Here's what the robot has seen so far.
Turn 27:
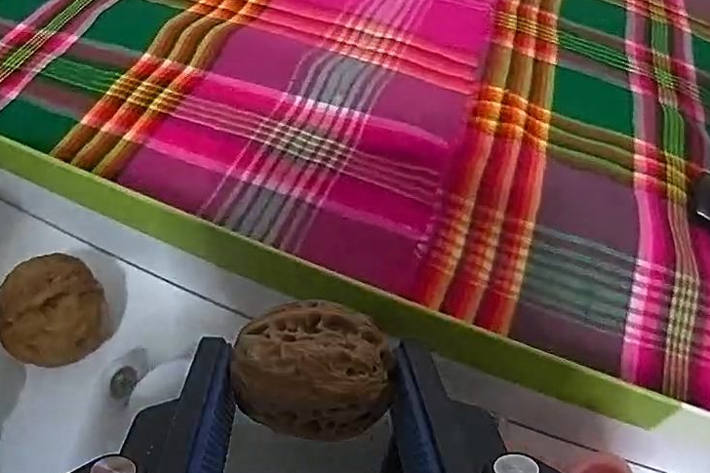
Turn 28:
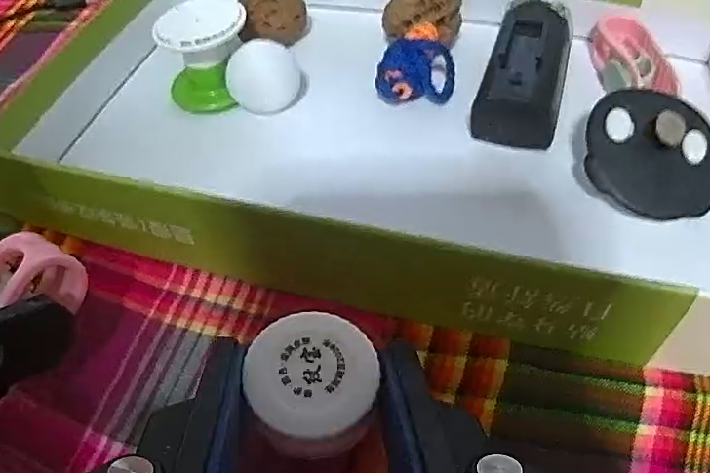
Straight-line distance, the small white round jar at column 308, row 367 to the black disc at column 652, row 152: 0.12 m.
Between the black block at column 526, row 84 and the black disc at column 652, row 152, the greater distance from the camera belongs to the black block.
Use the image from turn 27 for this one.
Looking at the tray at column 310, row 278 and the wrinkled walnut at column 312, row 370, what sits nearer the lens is the wrinkled walnut.
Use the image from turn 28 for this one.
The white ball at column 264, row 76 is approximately 0.03 m in width.
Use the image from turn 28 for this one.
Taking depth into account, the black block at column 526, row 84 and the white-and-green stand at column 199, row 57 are 0.11 m apart.
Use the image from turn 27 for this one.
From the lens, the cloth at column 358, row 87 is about 0.22 m away.
